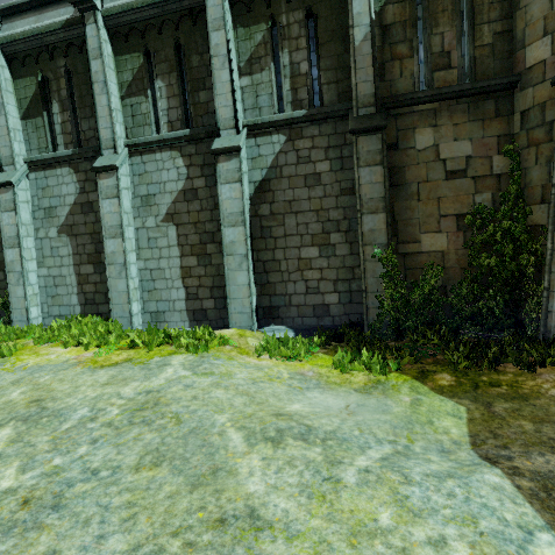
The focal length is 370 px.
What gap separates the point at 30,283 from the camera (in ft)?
38.9

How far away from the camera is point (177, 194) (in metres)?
10.8

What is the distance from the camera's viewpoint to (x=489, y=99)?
28.9ft

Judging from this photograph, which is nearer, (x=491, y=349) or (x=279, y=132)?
(x=491, y=349)

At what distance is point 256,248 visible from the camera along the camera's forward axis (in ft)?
33.9

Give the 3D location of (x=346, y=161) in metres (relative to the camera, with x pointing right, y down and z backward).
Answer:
(1.78, -3.02, -9.64)

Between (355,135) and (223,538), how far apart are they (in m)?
8.47

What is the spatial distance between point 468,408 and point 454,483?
2219 millimetres

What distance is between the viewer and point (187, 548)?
9.89ft

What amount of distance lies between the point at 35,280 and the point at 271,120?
29.8 feet

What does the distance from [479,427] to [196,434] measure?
3.78 metres

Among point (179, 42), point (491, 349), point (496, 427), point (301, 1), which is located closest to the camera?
point (496, 427)

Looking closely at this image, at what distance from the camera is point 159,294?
11119mm

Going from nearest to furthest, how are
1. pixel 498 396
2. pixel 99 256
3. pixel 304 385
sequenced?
1. pixel 498 396
2. pixel 304 385
3. pixel 99 256

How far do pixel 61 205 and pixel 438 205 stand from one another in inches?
439

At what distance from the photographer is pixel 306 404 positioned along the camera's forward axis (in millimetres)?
5915

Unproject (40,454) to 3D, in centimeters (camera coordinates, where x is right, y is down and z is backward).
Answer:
(-292, 218, -458)

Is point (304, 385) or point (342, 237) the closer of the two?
point (304, 385)

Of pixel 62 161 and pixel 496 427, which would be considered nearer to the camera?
pixel 496 427

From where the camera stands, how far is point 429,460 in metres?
4.31

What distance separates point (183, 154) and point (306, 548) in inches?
396

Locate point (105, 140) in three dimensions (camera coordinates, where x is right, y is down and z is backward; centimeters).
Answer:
(-503, -402, -1080)

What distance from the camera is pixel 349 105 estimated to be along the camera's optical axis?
30.8 ft
